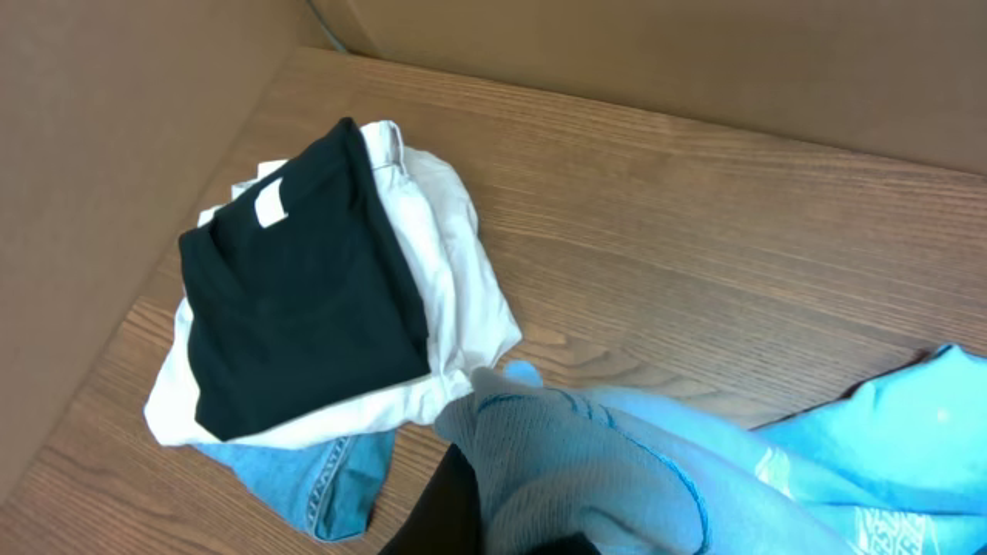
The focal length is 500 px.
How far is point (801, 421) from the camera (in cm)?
37.4
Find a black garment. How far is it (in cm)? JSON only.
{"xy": [310, 333], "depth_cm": 37.4}
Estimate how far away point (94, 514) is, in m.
0.477
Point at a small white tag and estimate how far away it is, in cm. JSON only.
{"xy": [269, 207], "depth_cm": 39.5}
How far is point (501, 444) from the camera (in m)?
0.084
